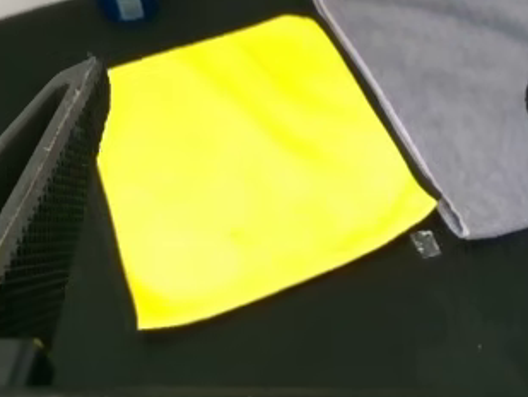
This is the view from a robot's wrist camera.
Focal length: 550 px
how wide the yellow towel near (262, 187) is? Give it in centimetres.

28.4 cm

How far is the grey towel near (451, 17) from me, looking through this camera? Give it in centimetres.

65.3 cm

